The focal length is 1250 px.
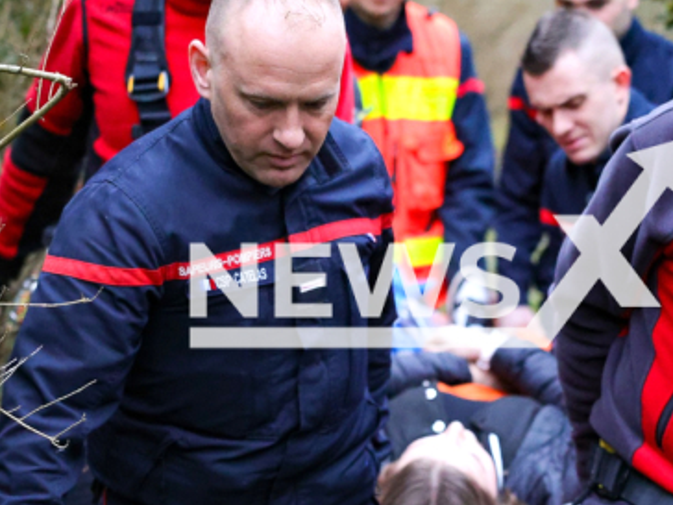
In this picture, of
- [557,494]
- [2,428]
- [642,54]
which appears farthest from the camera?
[642,54]

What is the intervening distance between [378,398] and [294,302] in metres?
0.54

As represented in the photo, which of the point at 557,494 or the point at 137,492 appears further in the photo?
the point at 557,494

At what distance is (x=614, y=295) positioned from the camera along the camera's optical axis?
2.88 m

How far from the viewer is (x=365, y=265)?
299 cm

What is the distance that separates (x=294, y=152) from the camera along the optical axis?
103 inches

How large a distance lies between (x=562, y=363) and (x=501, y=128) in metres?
8.28

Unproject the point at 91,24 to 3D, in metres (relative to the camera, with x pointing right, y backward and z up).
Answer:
(-0.72, -3.76, 0.67)

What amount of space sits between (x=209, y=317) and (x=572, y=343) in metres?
0.93

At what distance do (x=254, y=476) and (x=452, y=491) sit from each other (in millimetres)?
1337

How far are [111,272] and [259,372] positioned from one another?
393 mm

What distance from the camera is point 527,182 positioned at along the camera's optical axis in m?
5.21

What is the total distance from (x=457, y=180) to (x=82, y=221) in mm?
2963

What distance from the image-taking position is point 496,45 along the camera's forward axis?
11964 millimetres

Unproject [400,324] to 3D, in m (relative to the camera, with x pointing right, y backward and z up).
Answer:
(0.24, -4.67, -0.27)

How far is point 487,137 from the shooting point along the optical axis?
543cm

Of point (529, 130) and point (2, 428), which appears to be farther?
point (529, 130)

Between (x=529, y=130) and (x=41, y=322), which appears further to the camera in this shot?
(x=529, y=130)

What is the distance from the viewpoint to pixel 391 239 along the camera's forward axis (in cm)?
312

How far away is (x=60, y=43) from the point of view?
150 inches

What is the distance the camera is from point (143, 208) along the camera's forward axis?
261 cm

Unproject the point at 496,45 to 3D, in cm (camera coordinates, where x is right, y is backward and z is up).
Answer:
(154, -1196, 200)

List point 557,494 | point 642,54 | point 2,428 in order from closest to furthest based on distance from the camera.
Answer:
1. point 2,428
2. point 557,494
3. point 642,54
